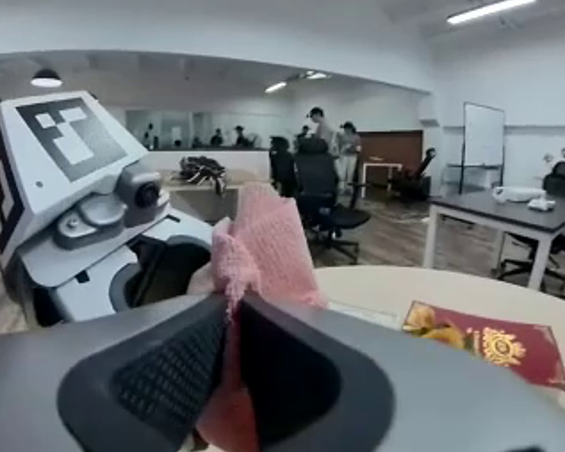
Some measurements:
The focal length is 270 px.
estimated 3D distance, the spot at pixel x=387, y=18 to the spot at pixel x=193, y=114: 4.05 m
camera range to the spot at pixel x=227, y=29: 2.65 m
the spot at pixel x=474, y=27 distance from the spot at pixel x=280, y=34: 3.53 m
